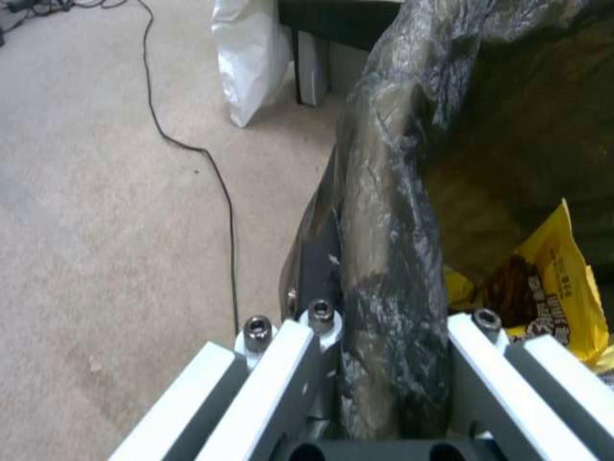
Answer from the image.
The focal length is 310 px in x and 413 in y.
### From where this photo was taken, how far away is the spot at pixel (142, 32)?
[A] 13 in [B] 26 in [C] 7 in [D] 52 in
D

### Distance, the spot at pixel (67, 185) to the spot at pixel (368, 20)?
[A] 15 in [B] 32 in [C] 69 in
B

### The spot at pixel (54, 213) and the spot at pixel (192, 327): which is further from the camera?
[A] the spot at pixel (192, 327) [B] the spot at pixel (54, 213)
B

### Distance from camera to the spot at pixel (16, 40) minus distance to the spot at pixel (449, 54): what is it?
[A] 80 in [B] 47 in
B

### Can you tell how far the spot at pixel (368, 20) is from the camera?
[A] 27 in [B] 58 in [C] 13 in [D] 6 in
A

